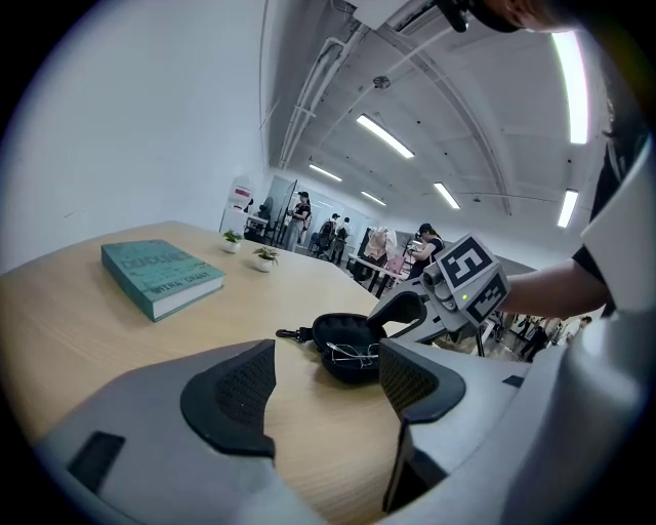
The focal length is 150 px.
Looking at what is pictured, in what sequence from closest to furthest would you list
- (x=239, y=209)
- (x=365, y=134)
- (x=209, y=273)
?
(x=209, y=273), (x=239, y=209), (x=365, y=134)

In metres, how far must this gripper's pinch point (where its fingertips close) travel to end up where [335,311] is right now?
0.305

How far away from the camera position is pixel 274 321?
27.1 cm

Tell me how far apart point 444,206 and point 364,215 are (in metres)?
2.980

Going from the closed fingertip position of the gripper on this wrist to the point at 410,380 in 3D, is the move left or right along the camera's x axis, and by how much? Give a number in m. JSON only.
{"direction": "right", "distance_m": 0.031}

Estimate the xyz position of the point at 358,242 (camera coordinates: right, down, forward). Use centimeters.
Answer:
(110.0, -75.9, 567.7)

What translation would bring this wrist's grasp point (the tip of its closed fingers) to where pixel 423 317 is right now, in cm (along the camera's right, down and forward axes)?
(11.8, 1.9, 7.0)

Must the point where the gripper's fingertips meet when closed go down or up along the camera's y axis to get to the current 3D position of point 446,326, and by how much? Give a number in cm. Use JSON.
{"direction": "down", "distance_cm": 2.2}

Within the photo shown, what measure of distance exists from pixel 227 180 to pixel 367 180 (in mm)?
5454

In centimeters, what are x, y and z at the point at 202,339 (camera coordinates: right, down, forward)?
(-17.2, 10.5, 16.2)

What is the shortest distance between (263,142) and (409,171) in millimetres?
4121

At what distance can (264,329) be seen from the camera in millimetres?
239

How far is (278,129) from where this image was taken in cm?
325.7

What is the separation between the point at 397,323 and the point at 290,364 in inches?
14.87

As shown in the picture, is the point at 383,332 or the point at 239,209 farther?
the point at 239,209

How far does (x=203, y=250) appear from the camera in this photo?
439 millimetres

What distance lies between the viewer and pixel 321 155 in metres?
5.012

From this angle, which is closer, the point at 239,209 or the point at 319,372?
the point at 319,372

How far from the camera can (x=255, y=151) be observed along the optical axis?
2215 millimetres

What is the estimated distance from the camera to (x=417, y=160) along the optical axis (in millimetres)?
3382

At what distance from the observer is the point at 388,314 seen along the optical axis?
0.797 ft

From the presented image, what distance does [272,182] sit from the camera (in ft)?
16.397

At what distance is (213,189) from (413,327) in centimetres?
175.4

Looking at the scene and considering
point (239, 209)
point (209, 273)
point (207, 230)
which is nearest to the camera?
point (209, 273)

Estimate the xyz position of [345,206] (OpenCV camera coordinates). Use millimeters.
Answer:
(641, -2103, 5559)

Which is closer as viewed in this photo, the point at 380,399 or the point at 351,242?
the point at 380,399

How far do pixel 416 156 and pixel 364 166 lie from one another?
2051mm
